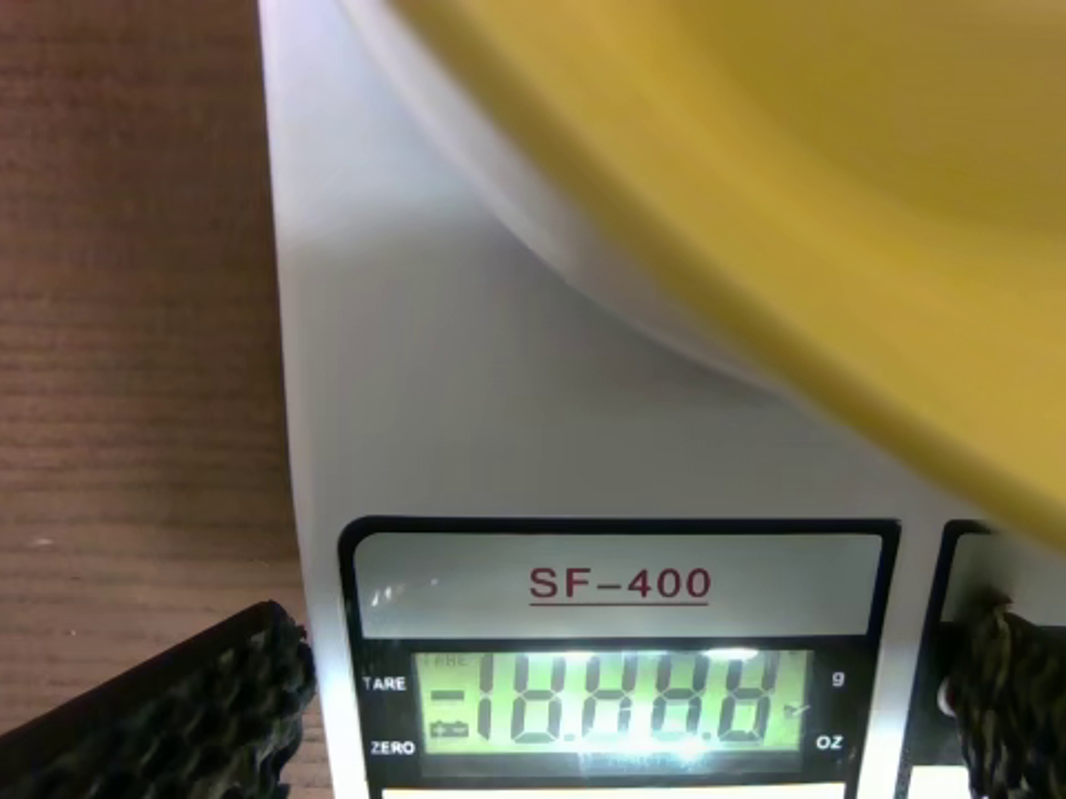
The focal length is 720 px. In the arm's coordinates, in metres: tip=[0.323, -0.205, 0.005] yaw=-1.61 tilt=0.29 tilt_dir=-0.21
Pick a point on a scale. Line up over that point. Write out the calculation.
Scale: pixel (638, 578)
Spot straight below the gripper: (632, 656)
Offset right in the picture ≈ 0.000 m
Offset up in the picture ≈ 0.013 m
Picture right, in the arm's axes = (cos(yaw), sin(yaw)) = (cos(-1.61), sin(-1.61)) = (-0.039, -0.999)
Picture up, in the arm's axes = (-sin(yaw), cos(yaw)) = (0.999, -0.039)
Move = offset right × picture right + offset up × picture up = 0.000 × (-0.039, -0.999) + 0.013 × (0.999, -0.039) = (0.013, -0.001) m
New position = tip + move = (0.323, -0.205) + (0.013, -0.001) = (0.336, -0.206) m
Distance to move = √(0.013² + (-0.001)²) = 0.013 m
Lined up before the move (within 0.02 m)? 0.013 < 0.02, so yes
